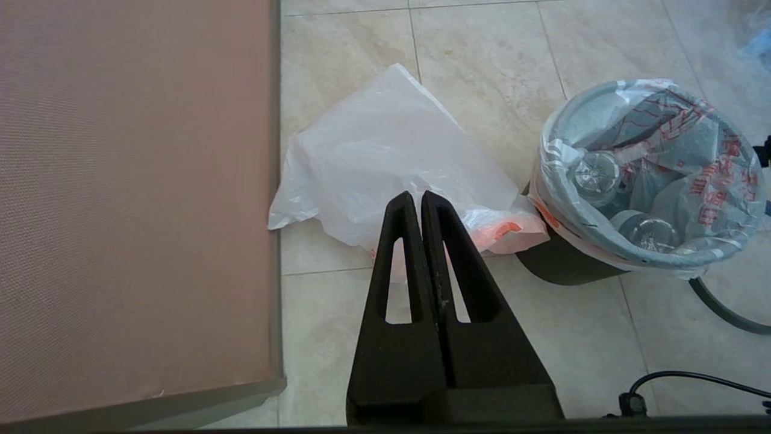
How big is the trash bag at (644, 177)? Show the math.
Physical span ≈ 24.4 cm
Edges: (557, 109), (737, 250)
Apparent span = √((737 - 557)² + (250 - 109)²) = 229 px
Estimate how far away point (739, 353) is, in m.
0.663
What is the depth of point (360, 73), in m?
0.846
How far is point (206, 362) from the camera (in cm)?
40.5
